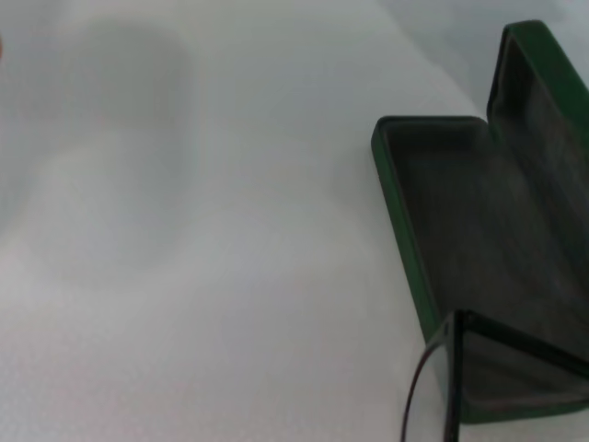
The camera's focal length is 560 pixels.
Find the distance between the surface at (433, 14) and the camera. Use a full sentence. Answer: From the lens, the surface at (433, 14) is about 394 millimetres away.
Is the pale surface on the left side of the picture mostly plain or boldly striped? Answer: mostly plain, with soft shadows
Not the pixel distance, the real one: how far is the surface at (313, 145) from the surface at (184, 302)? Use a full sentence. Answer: In the real scene, the surface at (313, 145) and the surface at (184, 302) are separated by 117 millimetres, point to point.
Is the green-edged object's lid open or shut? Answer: open
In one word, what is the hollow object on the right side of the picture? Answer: case
